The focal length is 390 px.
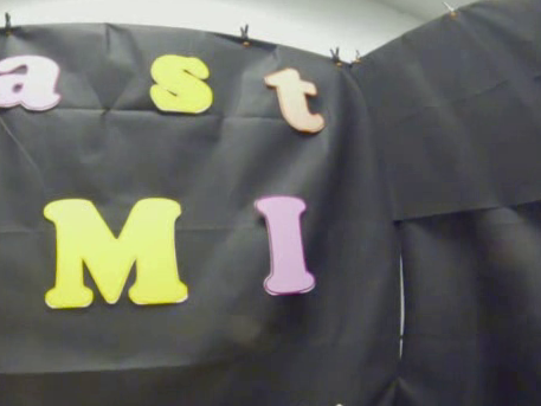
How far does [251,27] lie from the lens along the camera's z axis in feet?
4.66

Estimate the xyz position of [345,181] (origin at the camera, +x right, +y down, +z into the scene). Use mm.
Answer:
(251, -90, 1283)

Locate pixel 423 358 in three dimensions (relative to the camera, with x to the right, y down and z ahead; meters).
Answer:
(0.531, 0.489, 1.088)

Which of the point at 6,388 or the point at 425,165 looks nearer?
the point at 6,388

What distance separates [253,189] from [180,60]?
535 mm

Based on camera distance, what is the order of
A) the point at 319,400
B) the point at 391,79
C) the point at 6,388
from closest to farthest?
the point at 6,388
the point at 319,400
the point at 391,79

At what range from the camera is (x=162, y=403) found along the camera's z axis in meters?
0.78

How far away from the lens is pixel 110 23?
1.13 metres

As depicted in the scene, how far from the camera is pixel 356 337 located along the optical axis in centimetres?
111.8

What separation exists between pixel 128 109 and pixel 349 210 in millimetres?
746

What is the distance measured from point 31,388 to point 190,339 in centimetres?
41.0

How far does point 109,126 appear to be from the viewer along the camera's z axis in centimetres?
98.2

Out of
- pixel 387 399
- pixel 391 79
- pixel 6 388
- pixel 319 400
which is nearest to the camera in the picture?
pixel 6 388

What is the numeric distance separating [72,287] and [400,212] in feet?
3.47

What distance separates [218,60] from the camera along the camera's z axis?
1.25m

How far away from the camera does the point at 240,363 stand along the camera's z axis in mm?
918

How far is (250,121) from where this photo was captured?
46.58 inches

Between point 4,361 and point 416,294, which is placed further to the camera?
point 416,294

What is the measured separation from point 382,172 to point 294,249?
1.711 ft

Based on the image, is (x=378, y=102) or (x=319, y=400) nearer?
(x=319, y=400)

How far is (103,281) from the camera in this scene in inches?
32.41

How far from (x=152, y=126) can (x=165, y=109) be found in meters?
0.08

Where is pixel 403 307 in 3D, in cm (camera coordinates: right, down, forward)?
(46.4, 34.6, 121.2)
